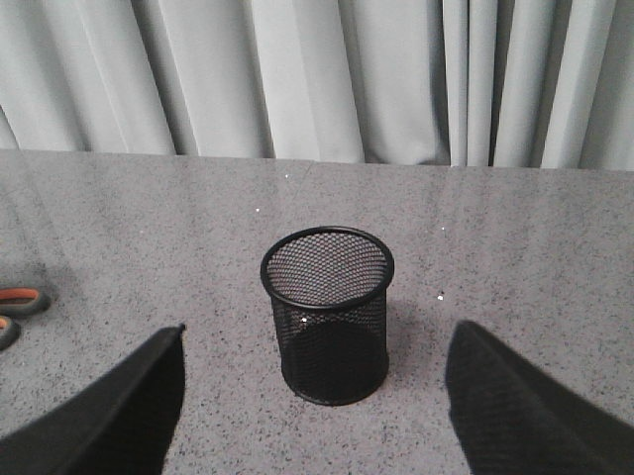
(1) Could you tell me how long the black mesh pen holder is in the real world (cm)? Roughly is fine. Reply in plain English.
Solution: It comes to about 13 centimeters.
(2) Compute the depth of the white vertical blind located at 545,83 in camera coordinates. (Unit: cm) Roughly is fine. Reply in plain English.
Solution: It's about 61 centimeters away.
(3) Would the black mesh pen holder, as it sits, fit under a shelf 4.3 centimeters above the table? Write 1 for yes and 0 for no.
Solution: 0
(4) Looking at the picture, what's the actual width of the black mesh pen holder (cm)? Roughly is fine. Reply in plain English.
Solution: Looks like 7 centimeters.
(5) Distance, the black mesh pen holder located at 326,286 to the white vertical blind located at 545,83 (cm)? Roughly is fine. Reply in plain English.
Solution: The distance is about 43 centimeters.
